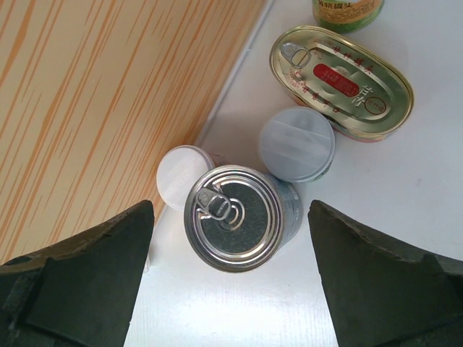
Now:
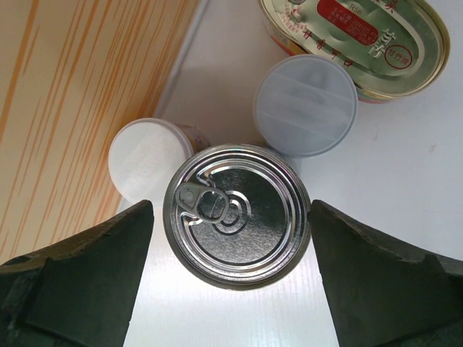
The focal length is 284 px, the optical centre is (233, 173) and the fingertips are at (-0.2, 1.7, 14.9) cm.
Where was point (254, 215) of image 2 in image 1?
[246, 219]
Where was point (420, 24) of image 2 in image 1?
[392, 82]
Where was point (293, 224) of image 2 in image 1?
[272, 228]
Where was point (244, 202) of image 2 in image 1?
[241, 207]
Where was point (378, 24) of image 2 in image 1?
[359, 82]
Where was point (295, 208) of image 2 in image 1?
[275, 216]
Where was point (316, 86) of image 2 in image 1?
[303, 128]
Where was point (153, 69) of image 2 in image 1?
[194, 113]
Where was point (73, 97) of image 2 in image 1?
[138, 127]
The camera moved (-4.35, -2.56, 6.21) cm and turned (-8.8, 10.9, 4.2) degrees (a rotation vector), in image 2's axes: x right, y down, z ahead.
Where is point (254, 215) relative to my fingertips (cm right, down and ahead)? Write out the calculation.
Same point in image 1: (246, 219)
Lens distortion: small
With the camera's turn undone = (246, 219) rotated by (8.8, -10.9, -4.2) degrees = (194, 176)
Shift in x = 194 − 254 = -60 px
Pixels from centre = 194 − 233 = -39 px
Depth = (focal length × move right − pixels from centre × move ahead) / shift = (284 × (-4.35) − (-39) × 6.21) / (-60) = (-1235.4 − (-242.19)) / (-60) = -993.21 / (-60) = 16.6 cm
Right of the camera = (x − centre x) × depth / focal length = (254 − 233) × 16.6 / 284 = 1.2 cm
Down from the camera = (y − centre y) × depth / focal length = (215 − 173) × 16.6 / 284 = 2.5 cm
Offset = (right, down, depth) − fingertips = (1.2, 2.5, 16.6) − (-0.2, 1.7, 14.9) = (1.4, 0.8, 1.7) cm
Between the fingers? maybe
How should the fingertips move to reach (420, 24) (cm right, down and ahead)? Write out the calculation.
Same point in image 1: (392, 82)
Lens distortion: small
With the camera's turn undone = (392, 82) rotated by (8.8, -10.9, -4.2) degrees = (326, 31)
Shift in x = 326 − 420 = -94 px
Pixels from centre = 326 − 233 = 93 px
Depth = (focal length × move right − pixels from centre × move ahead) / shift = (284 × (-4.35) − 93 × 6.21) / (-94) = (-1235.4 − 577.53) / (-94) = -1812.93 / (-94) = 19.3 cm
Right of the camera ≈ 12.8 cm
Down from the camera ≈ -10.3 cm
Offset = (right, down, depth) − fingertips = (12.8, -10.3, 19.3) − (-0.2, 1.7, 14.9) = (13.0, -12.0, 4.4) cm
Between the fingers? no
